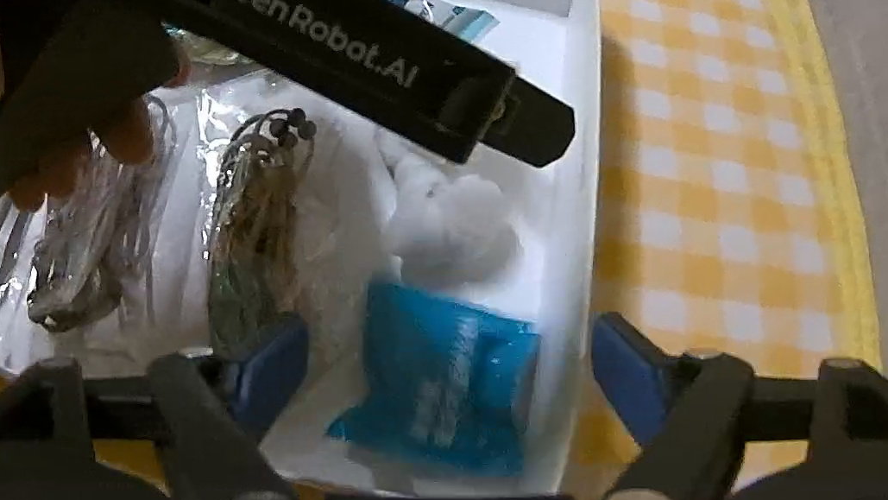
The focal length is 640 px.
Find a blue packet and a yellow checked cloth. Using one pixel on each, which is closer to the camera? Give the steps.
Blue packet: at (448, 370), depth ≈ 21.2 cm
Yellow checked cloth: at (731, 221), depth ≈ 28.4 cm
Depths: 21.2 < 28.4
Closer to the camera: blue packet
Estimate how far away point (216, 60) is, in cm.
28.2
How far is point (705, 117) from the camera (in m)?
0.322
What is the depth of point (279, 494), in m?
0.057
